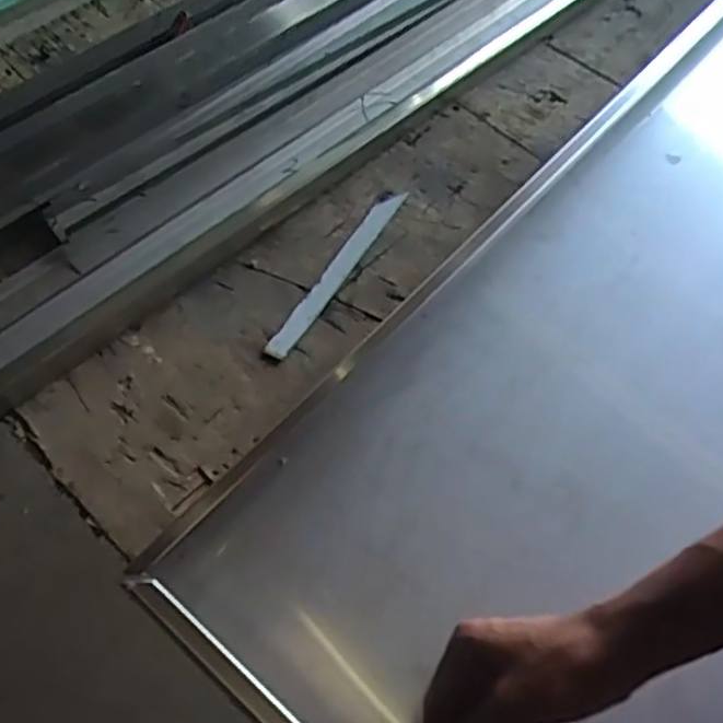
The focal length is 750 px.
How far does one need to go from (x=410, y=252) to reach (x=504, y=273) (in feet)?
0.300

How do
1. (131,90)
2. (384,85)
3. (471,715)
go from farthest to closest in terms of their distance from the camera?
(384,85) > (131,90) > (471,715)

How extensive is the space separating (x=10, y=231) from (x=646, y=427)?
1.881 feet

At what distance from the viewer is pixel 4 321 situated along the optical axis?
0.615 metres

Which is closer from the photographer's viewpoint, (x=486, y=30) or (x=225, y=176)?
(x=225, y=176)

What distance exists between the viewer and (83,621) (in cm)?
144.4

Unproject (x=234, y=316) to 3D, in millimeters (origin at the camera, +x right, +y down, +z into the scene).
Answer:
(-111, -39, 657)

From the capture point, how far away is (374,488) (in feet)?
1.892

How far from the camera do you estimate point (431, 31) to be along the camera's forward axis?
2.669 ft

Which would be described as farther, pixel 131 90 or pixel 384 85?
pixel 384 85

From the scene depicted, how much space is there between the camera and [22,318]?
2.028 feet

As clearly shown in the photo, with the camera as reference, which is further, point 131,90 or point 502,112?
point 502,112

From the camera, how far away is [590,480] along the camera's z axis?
0.582 m

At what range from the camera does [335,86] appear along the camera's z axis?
2.507 feet

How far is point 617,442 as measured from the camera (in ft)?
1.965

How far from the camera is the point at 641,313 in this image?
2.177ft

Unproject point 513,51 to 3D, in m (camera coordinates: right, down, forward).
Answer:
(0.166, -0.338, 0.821)

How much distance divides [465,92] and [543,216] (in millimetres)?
199

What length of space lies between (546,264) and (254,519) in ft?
1.129

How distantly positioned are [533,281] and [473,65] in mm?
285

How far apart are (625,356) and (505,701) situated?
1.066ft

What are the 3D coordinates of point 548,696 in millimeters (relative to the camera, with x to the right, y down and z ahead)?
(105, 188, 424)

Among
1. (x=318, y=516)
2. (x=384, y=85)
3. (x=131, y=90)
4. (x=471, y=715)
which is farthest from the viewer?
(x=384, y=85)
